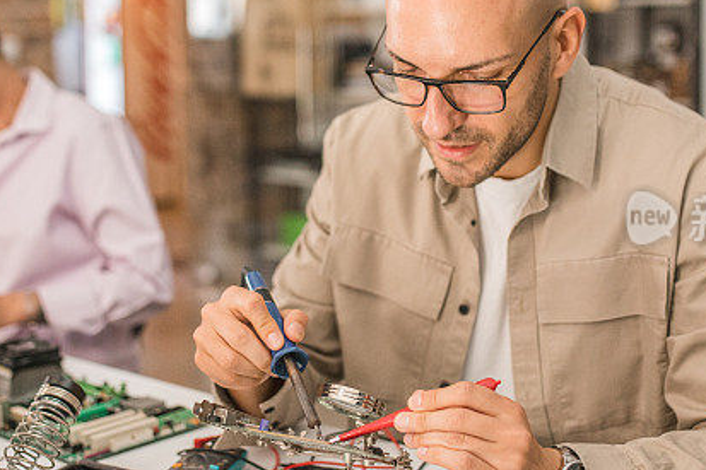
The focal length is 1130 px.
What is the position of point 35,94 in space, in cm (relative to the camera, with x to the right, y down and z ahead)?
(-77, -34, 272)

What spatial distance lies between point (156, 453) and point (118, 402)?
0.18 metres

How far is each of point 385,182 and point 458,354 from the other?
31cm

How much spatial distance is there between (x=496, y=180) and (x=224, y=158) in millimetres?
5321

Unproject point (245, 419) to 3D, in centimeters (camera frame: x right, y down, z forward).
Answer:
(-14, 24, 147)

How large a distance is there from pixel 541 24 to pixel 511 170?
0.30 metres

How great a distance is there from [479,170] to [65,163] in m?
1.38

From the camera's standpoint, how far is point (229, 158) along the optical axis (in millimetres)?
7033

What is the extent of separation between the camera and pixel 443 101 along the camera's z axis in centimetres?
151

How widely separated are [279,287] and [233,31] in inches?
203

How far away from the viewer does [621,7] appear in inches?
208

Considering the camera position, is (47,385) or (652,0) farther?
(652,0)

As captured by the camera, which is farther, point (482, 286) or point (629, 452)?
point (482, 286)

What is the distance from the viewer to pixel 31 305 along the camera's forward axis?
245 centimetres

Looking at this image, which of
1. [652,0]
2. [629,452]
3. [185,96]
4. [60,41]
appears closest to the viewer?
[629,452]

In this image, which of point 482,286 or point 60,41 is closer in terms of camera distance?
point 482,286

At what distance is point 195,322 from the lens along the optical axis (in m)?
5.66

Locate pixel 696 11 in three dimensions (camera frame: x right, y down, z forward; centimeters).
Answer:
(146, -95, 485)

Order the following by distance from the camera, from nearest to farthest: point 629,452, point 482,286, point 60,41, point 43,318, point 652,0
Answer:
point 629,452, point 482,286, point 43,318, point 652,0, point 60,41

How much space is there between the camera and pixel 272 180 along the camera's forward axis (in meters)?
6.98

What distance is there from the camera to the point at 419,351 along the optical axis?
5.98ft

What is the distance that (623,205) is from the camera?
66.3 inches

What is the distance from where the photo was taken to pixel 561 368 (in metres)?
1.73
